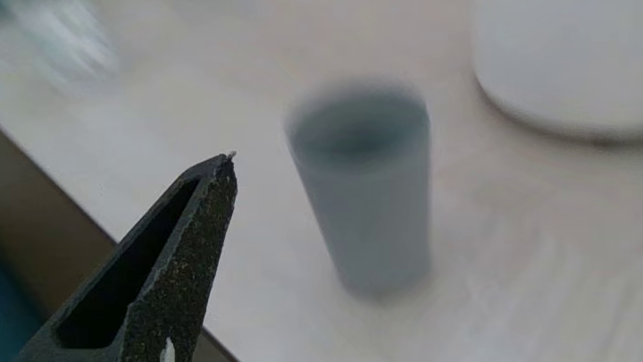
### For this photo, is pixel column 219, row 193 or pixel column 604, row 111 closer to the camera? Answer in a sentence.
That's pixel column 219, row 193.

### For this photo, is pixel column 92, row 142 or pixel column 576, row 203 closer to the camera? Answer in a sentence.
That's pixel column 576, row 203.

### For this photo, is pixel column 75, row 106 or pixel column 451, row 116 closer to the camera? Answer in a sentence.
That's pixel column 451, row 116.

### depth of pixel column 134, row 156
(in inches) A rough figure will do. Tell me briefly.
Roughly 22 inches from the viewpoint.

